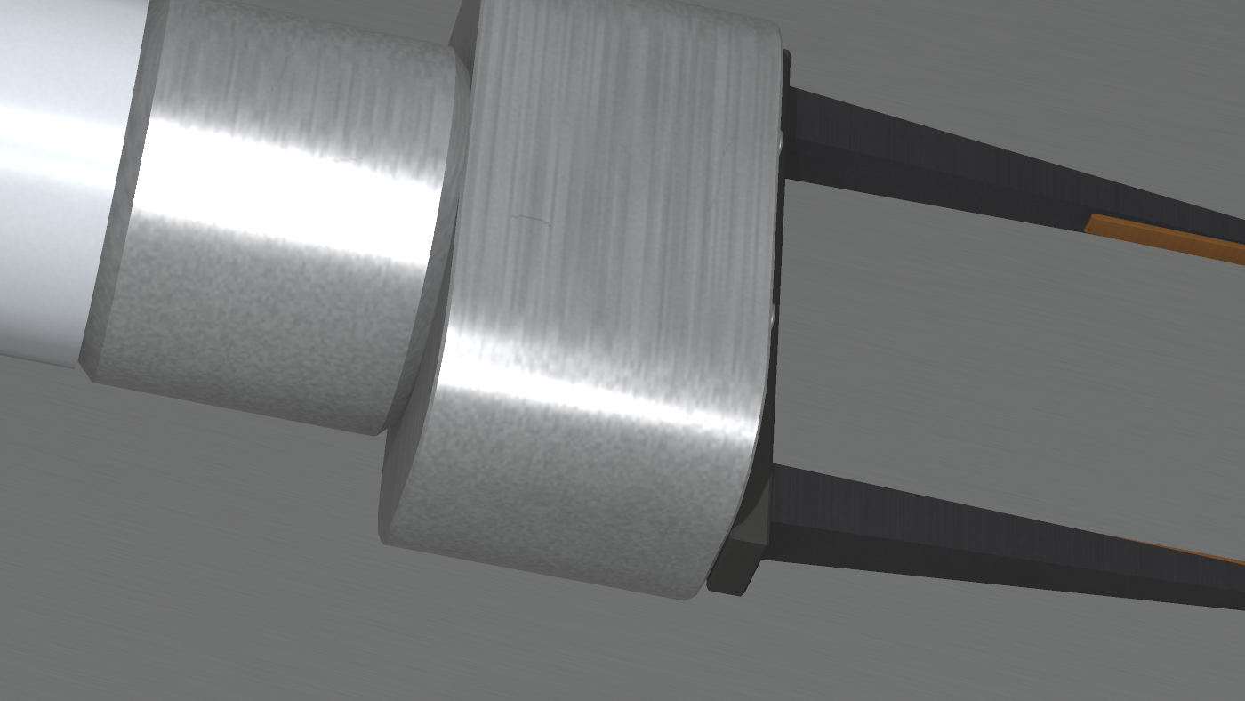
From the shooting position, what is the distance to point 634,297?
1.847 ft

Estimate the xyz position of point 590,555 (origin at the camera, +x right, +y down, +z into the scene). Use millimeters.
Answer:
(-5, 31, 574)

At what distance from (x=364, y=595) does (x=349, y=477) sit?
0.261ft

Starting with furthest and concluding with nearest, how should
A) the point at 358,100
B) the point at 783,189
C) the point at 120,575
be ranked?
the point at 120,575, the point at 783,189, the point at 358,100

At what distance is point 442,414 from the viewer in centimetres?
55.3

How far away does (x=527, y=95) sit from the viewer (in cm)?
58.1

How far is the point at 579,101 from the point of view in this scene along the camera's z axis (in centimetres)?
58.2

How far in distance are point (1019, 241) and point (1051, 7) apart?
0.648 feet

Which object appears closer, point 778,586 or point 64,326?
point 64,326

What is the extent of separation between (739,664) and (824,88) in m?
0.42

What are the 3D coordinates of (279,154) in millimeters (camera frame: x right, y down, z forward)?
(-50, -29, 560)

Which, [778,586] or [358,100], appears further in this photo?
[778,586]

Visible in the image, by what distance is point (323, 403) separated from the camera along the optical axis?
0.58 m

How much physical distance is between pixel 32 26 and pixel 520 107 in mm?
74

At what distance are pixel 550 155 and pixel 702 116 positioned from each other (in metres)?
0.03

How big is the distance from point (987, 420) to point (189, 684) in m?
0.44

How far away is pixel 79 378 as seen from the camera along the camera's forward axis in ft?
6.61

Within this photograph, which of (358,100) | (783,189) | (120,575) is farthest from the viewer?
(120,575)

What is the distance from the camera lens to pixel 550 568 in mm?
579

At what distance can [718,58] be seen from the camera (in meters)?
0.59

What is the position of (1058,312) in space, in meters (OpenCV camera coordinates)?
(0.235, -0.020, 2.074)

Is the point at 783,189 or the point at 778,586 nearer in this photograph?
the point at 783,189

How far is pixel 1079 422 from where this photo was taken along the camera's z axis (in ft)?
6.62
